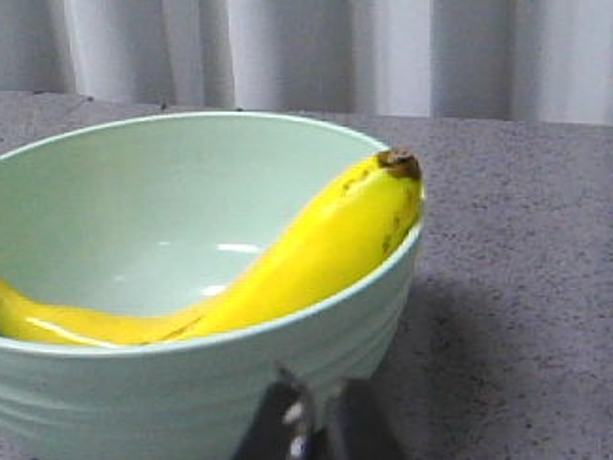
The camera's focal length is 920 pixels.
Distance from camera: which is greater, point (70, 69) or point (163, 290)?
Point (70, 69)

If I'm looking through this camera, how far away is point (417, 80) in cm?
Around 68.1 centimetres

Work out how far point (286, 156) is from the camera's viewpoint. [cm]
Around 42.7 centimetres

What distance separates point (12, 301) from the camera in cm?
Around 36.4 centimetres

